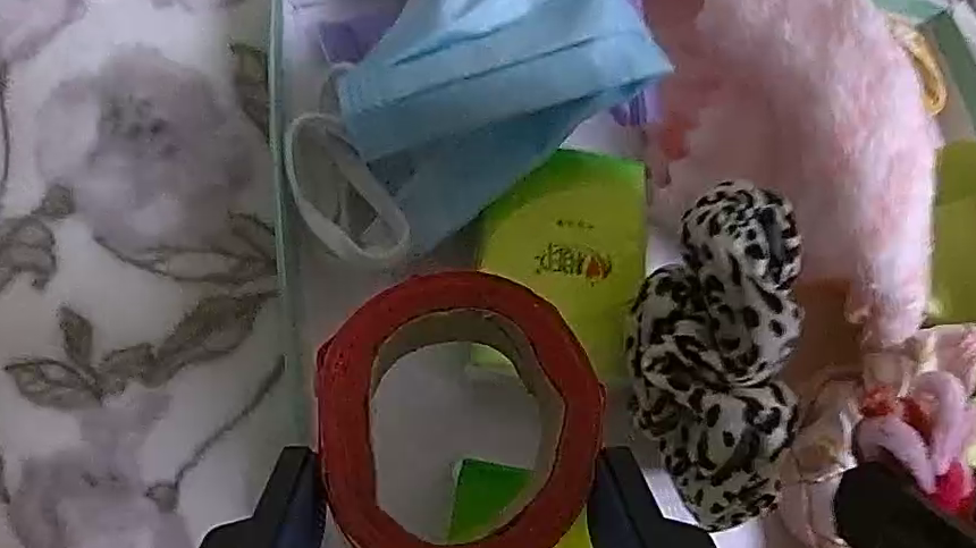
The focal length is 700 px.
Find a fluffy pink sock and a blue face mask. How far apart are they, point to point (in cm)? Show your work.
Fluffy pink sock: at (817, 76), depth ≈ 16.8 cm
Blue face mask: at (499, 65), depth ≈ 15.9 cm
Difference across the image ≈ 9.0 cm
Depth difference = 16.8 - 15.9 = 0.9 cm
Distance = sqrt(difference across the image^2 + depth difference^2) = sqrt(9.0^2 + 0.9^2) = 9.0 cm
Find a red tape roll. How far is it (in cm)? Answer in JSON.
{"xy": [454, 303], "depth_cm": 12.6}
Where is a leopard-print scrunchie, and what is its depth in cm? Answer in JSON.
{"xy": [715, 337], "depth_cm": 14.7}
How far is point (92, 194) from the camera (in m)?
0.194
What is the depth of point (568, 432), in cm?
11.9
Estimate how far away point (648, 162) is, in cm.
20.8
